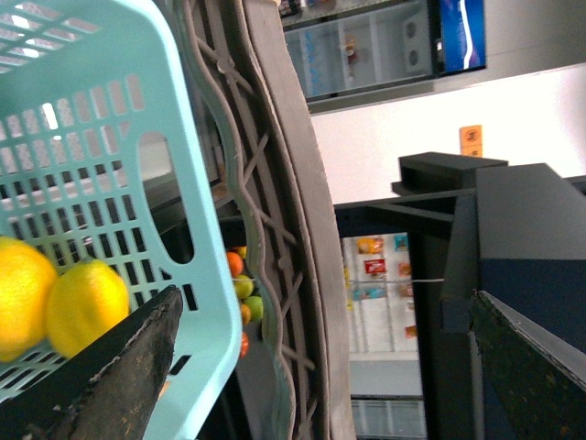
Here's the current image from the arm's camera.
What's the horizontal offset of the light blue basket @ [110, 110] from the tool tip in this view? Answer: 14.9 cm left, more or less.
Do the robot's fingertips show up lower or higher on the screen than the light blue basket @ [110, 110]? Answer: In the camera image, the robot's fingertips appear lower than the light blue basket @ [110, 110].
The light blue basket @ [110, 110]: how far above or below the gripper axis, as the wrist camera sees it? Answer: A correction of 0.5 cm up.
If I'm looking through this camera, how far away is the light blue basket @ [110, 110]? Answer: 28.1 cm from the camera.
